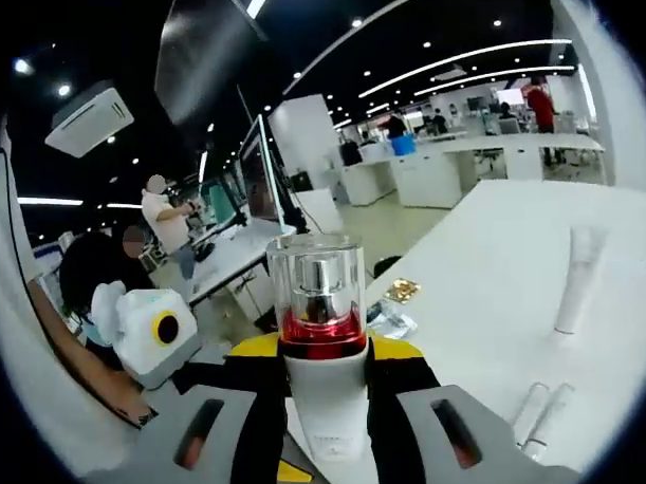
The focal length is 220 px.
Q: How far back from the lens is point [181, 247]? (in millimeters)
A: 1796 millimeters
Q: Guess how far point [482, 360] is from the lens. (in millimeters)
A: 221 millimeters
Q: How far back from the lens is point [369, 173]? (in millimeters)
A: 3583 millimeters
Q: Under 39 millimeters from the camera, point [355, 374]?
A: no
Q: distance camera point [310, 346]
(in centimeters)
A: 8.3 centimeters
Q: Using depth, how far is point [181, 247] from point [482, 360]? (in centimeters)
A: 221.2 centimeters
